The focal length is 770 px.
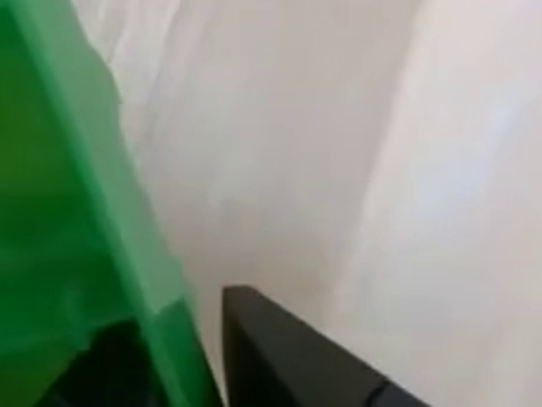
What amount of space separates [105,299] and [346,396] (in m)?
0.031

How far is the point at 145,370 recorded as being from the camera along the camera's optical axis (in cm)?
7.9

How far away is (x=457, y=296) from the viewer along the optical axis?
0.548ft

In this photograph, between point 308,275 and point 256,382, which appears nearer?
point 256,382

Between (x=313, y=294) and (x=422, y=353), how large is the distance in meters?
0.027

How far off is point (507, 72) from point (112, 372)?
119 millimetres

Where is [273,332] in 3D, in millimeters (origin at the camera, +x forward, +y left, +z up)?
(92, 0, -15)

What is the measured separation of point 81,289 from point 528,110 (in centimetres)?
11.2

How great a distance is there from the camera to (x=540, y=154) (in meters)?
0.171

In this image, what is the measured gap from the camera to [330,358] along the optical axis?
3.37 inches

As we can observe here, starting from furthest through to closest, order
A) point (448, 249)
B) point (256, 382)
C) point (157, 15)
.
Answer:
1. point (448, 249)
2. point (157, 15)
3. point (256, 382)

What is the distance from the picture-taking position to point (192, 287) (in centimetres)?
14.9

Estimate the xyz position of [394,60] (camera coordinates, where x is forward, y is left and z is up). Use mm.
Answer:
(159, -23, 29)

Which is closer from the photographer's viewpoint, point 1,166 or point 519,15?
point 1,166

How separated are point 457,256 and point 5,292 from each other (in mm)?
102

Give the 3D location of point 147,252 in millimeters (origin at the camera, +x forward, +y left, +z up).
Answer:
(86, 14, -5)

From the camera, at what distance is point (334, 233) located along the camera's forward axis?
0.517 feet

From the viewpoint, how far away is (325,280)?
0.157m

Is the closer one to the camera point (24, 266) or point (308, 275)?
point (24, 266)

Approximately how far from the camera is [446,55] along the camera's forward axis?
0.535 feet

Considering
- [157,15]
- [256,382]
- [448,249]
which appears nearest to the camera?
[256,382]

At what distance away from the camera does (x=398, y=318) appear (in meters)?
0.163
